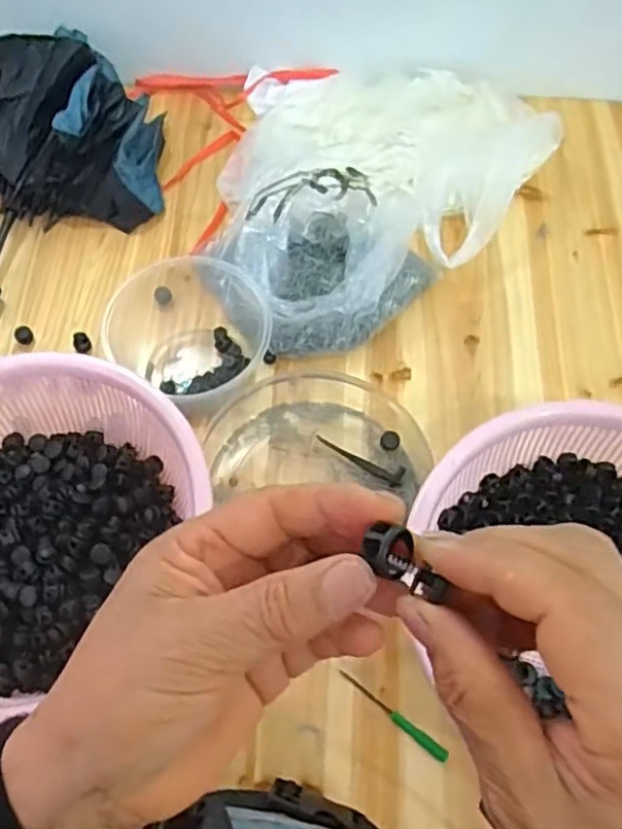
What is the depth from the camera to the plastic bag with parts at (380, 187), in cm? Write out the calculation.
Opposite edges: (232, 153), (553, 153)
Real span parallel to the image plane ≈ 33.2 cm
Span in pixels = 553 − 232 = 321 px
Focal length ≈ 710 px
Distance from the camera = focal length × real span / span in pixels = 710 × 33.2 / 321 = 73.4 cm
